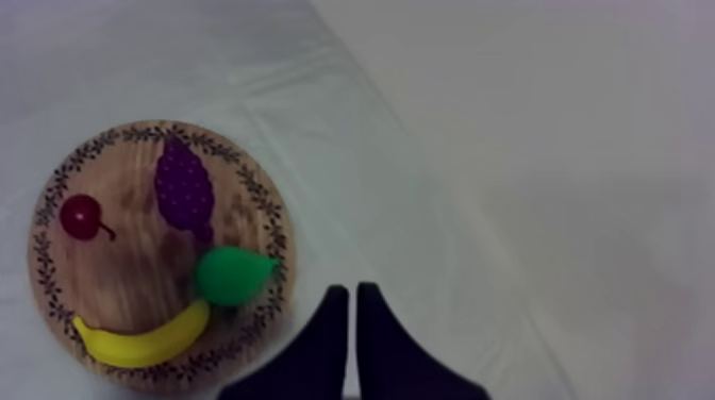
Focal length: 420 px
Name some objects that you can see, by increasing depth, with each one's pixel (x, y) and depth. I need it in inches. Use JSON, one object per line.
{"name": "yellow toy banana", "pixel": [158, 346], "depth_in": 13.1}
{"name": "red toy cherry", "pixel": [80, 215], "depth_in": 13.4}
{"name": "round wooden plate", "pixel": [136, 282], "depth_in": 14.9}
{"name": "green toy fruit", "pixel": [225, 276], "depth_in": 15.0}
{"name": "purple toy grapes", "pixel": [183, 188], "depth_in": 15.5}

